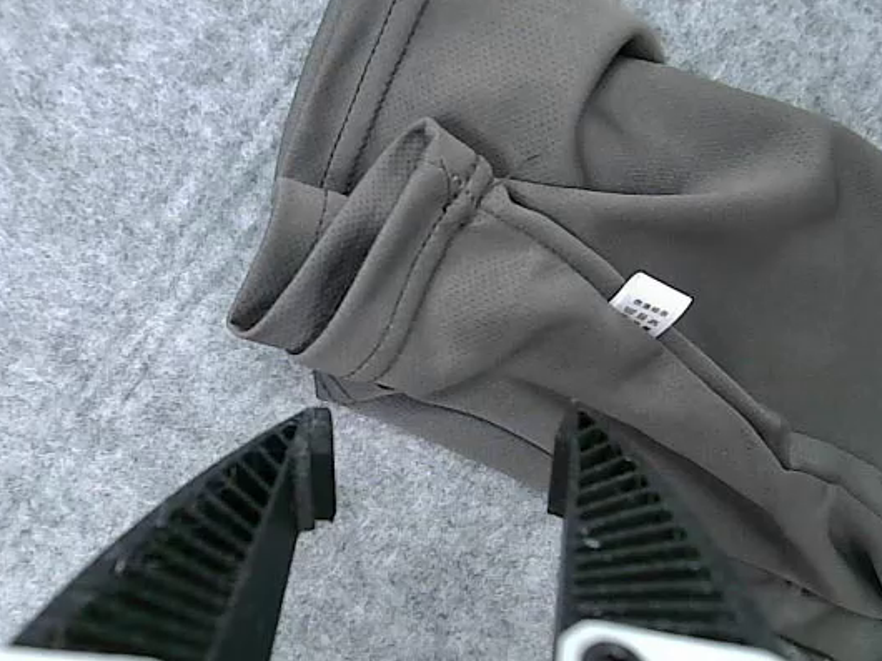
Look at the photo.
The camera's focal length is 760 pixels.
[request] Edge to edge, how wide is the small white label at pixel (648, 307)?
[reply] 1.1 cm
